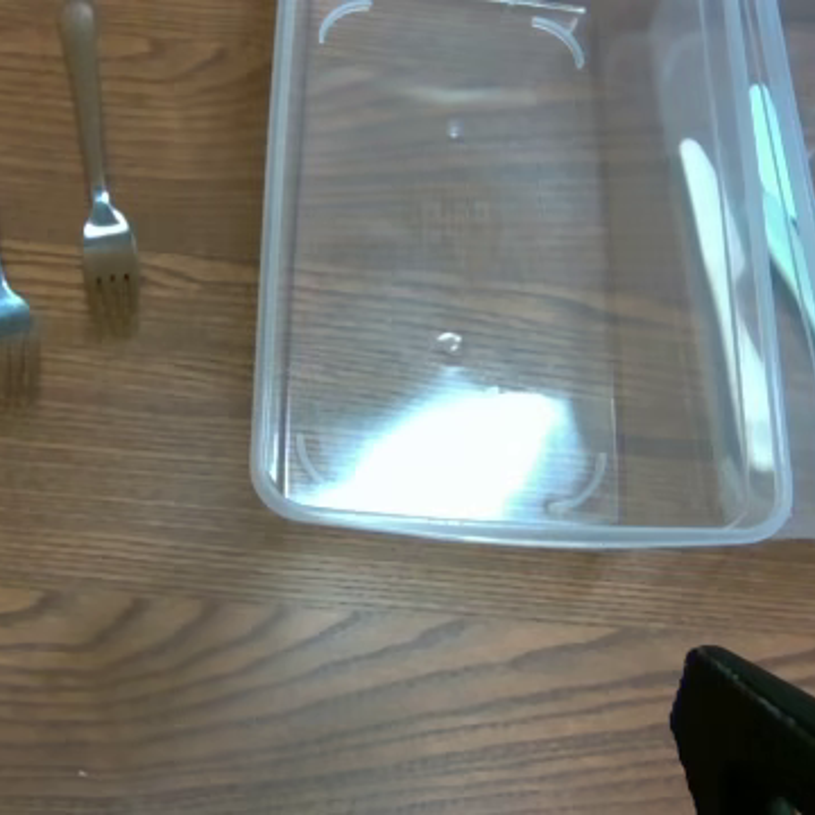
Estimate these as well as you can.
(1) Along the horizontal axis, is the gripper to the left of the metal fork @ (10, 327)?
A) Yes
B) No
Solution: B
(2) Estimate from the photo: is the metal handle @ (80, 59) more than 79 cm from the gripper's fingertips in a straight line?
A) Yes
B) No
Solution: B
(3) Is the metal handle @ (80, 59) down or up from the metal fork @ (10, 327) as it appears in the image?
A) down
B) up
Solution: B
